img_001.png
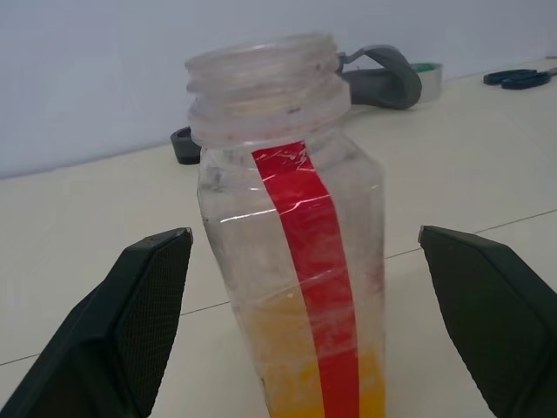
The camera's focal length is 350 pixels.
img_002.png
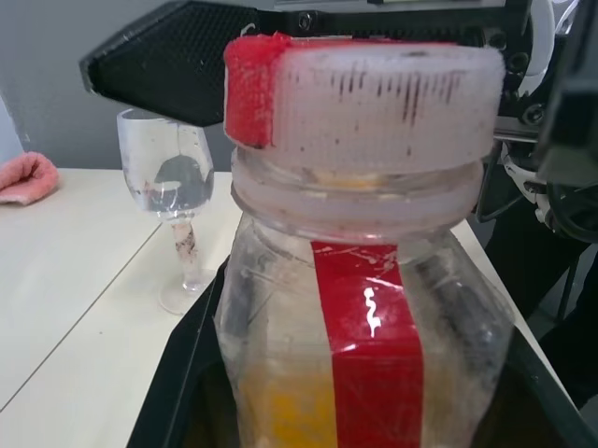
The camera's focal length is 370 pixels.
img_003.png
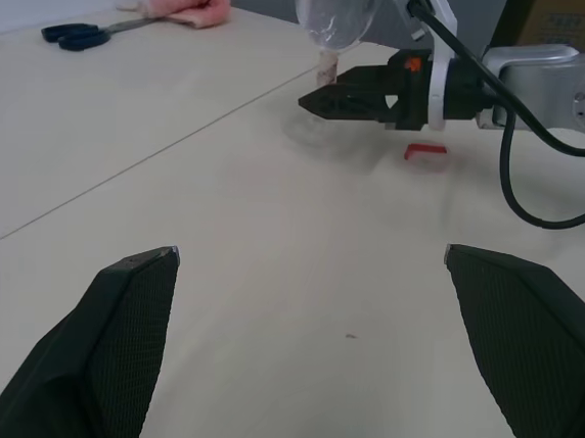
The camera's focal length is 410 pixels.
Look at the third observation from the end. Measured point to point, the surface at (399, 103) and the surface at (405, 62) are 5.3 centimetres apart.
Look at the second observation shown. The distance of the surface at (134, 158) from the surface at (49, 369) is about 17.5 centimetres.
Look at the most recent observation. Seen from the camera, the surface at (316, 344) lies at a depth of 21.4 centimetres.
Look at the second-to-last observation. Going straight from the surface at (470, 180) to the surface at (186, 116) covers 6.8 centimetres.
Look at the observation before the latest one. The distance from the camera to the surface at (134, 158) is 26.5 centimetres.
